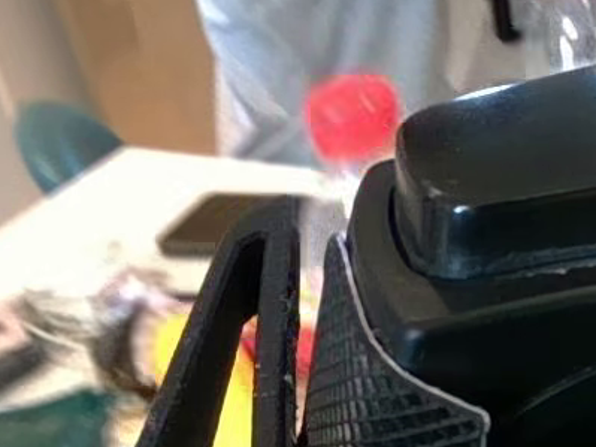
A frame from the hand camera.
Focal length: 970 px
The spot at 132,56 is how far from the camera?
That's 236.9 centimetres.
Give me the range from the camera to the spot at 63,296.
I'd say 64.0 centimetres.
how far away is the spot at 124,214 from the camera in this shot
It's 81.6 centimetres away.
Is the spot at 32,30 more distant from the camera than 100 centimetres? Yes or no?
Yes
